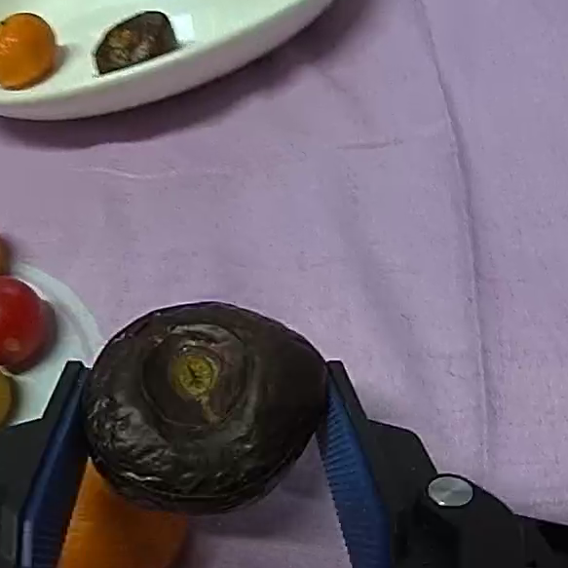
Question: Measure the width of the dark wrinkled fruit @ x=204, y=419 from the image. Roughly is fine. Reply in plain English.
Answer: About 4 cm across.

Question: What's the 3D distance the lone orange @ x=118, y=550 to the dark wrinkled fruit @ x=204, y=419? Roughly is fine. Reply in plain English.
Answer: It comes to 4 cm.

